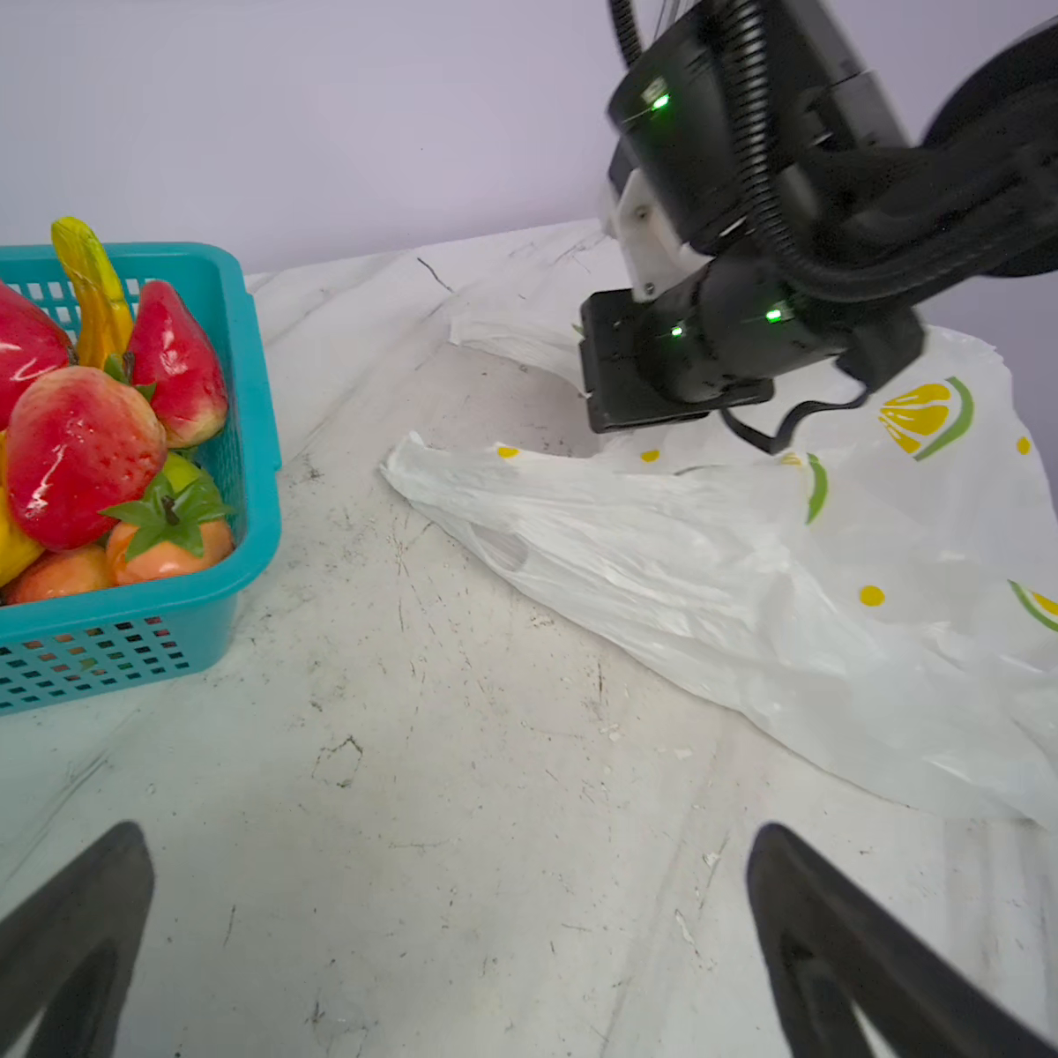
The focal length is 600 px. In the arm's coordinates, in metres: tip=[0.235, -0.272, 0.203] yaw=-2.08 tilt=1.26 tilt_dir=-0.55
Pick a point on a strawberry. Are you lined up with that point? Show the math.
Strawberry: at (85, 435)
Going straight down, the gripper lands at: (391, 1043)
Error right in the picture ~ -0.140 m
Error up in the picture ~ 0.164 m
Picture right, in the arm's axes = (cos(yaw), sin(yaw)) = (cos(-2.08), sin(-2.08)) = (-0.487, -0.873)
Picture up, in the arm's axes = (-sin(yaw), cos(yaw)) = (0.873, -0.487)
Move = error right * picture right + error up * picture up = -0.140 * (-0.487, -0.873) + 0.164 * (0.873, -0.487) = (0.211, 0.042) m
New position = tip + move = (0.235, -0.272) + (0.211, 0.042) = (0.446, -0.230) m
Length of the move = sqrt(0.211**2 + 0.042**2) = 0.215 m
Lined up (within 0.02 m)? 0.215 >= 0.02, so no
